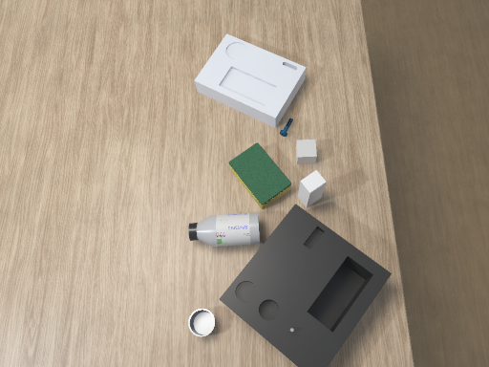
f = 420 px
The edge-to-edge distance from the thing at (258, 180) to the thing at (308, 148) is 0.038 m.
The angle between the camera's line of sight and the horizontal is 69°.
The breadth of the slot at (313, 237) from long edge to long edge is 0.014 m.
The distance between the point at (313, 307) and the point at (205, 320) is 0.177 m.
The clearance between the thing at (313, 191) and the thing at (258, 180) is 0.018 m.
